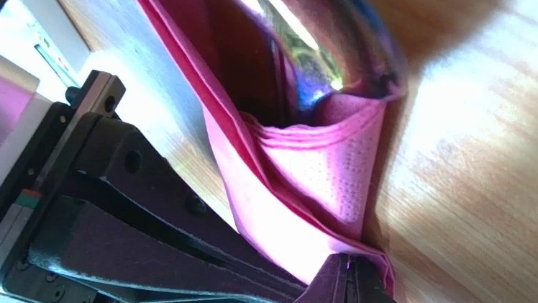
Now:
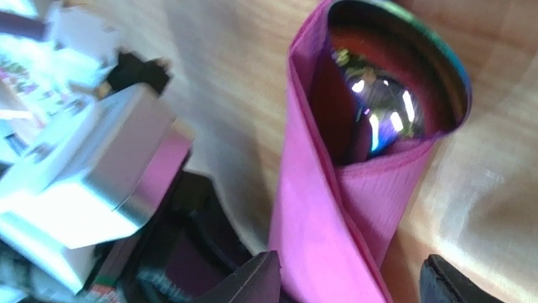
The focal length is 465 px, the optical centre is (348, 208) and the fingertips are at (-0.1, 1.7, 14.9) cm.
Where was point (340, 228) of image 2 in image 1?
[288, 208]
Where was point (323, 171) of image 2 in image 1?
[234, 137]
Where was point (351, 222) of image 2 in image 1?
[295, 202]
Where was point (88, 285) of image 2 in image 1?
out of view
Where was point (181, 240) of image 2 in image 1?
[86, 216]
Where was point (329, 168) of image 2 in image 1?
[240, 134]
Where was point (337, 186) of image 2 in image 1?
[257, 157]
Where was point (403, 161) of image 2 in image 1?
[333, 137]
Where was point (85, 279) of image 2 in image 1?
out of view
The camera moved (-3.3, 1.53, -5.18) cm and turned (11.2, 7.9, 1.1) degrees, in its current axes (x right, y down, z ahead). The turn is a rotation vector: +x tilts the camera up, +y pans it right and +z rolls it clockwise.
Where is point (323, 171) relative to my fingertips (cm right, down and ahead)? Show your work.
In image 1: (234, 137)
Lens distortion: small
Corrected for the turn = (234, 137) rotated by (-11.2, -7.9, -1.1) degrees = (164, 230)
Parallax in x = 164 - 323 = -159 px
Pixels from centre = 164 - 348 = -184 px
Depth = (focal length * move right - pixels from centre * move ahead) / parallax = (465 * (-3.3) - (-184) * (-5.18)) / (-159) = (-1534.5 - 953.12) / (-159) = -2487.62 / (-159) = 15.6 cm
Right of the camera = (x - centre x) * depth / focal length = (323 - 348) * 15.6 / 465 = -0.8 cm
Down from the camera = (y - centre y) * depth / focal length = (171 - 208) * 15.6 / 465 = -1.2 cm
Offset = (right, down, depth) - fingertips = (-0.8, -1.2, 15.6) - (-0.1, 1.7, 14.9) = (-0.7, -2.9, 0.7) cm
Between the fingers? no
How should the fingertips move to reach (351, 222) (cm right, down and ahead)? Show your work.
In image 1: (295, 202)
Lens distortion: small
Corrected for the turn = (295, 202) rotated by (-11.2, -7.9, -1.1) degrees = (228, 297)
Parallax in x = 228 - 351 = -123 px
Pixels from centre = 228 - 348 = -120 px
Depth = (focal length * move right - pixels from centre * move ahead) / parallax = (465 * (-3.3) - (-120) * (-5.18)) / (-123) = (-1534.5 - 621.6) / (-123) = -2156.1 / (-123) = 17.5 cm
Right of the camera = (x - centre x) * depth / focal length = (351 - 348) * 17.5 / 465 = 0.1 cm
Down from the camera = (y - centre y) * depth / focal length = (222 - 208) * 17.5 / 465 = 0.5 cm
Offset = (right, down, depth) - fingertips = (0.1, 0.5, 17.5) - (-0.1, 1.7, 14.9) = (0.2, -1.2, 2.6) cm
Between the fingers? no
